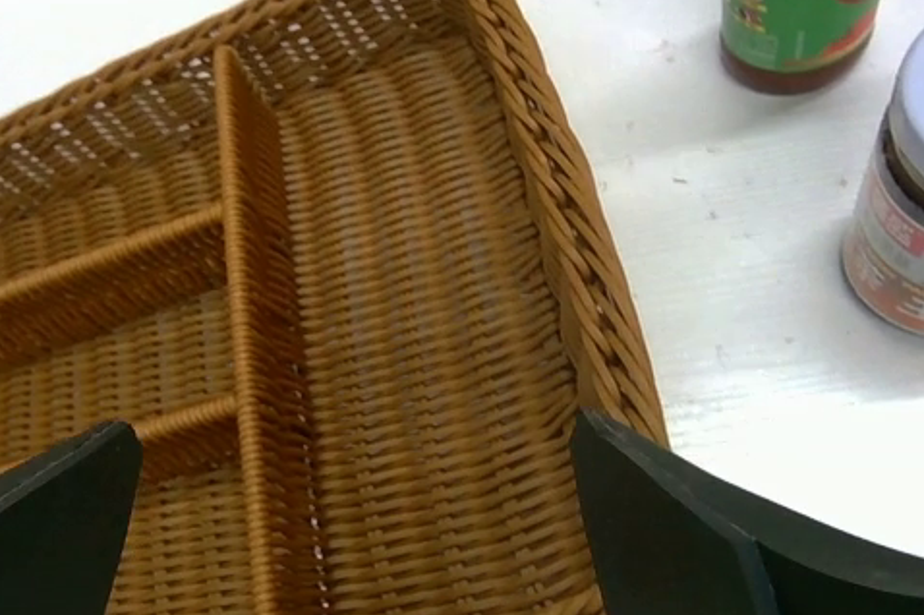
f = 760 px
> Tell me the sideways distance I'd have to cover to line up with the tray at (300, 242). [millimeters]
29 millimeters left
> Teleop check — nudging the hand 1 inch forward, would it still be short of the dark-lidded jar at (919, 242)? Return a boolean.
True
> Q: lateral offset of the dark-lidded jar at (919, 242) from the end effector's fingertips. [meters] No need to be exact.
0.15 meters right
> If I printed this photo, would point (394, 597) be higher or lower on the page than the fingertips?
Lower
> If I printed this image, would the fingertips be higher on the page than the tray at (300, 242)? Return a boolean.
False
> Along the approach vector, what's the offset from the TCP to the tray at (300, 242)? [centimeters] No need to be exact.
About 17 centimeters
